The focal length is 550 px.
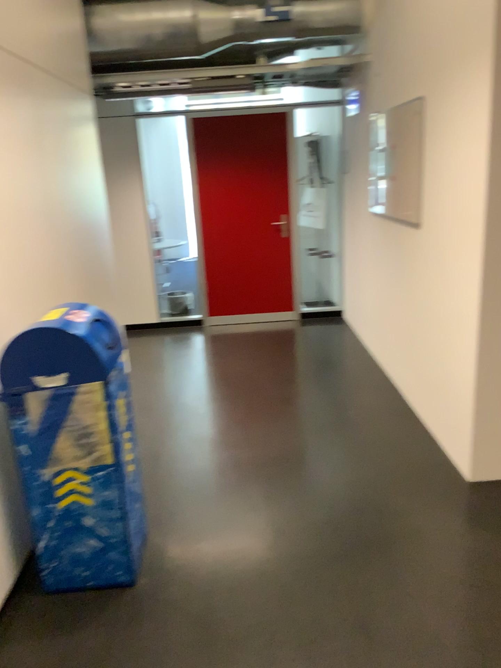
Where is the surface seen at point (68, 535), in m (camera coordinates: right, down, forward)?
(-0.70, 0.80, 2.11)

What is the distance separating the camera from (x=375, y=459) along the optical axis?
9.94 feet

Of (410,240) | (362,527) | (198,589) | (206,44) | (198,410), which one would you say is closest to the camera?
(198,589)

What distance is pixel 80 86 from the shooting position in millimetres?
3654

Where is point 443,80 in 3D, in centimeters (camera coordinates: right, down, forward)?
(100, -126, 283)

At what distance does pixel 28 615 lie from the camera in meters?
2.07

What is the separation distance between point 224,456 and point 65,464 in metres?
1.26

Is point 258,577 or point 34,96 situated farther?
point 34,96

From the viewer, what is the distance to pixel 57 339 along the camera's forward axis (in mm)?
2006

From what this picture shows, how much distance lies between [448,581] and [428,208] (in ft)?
6.20

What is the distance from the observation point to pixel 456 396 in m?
2.81

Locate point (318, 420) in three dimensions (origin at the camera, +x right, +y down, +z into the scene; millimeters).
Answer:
(444, 602, 3549)

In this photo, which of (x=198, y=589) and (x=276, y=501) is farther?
(x=276, y=501)

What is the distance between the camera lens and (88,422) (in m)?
2.03

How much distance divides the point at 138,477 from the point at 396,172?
221 cm

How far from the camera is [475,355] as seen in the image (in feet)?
8.47

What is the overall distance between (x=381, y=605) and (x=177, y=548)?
34.8 inches

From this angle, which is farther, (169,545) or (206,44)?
(206,44)

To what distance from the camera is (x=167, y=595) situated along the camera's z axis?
2.14 m

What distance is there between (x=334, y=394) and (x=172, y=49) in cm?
282

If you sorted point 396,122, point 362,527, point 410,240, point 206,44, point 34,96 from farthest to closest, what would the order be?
point 206,44 → point 410,240 → point 396,122 → point 34,96 → point 362,527

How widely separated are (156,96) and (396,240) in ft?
7.59

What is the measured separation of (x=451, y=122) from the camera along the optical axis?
2.78 metres
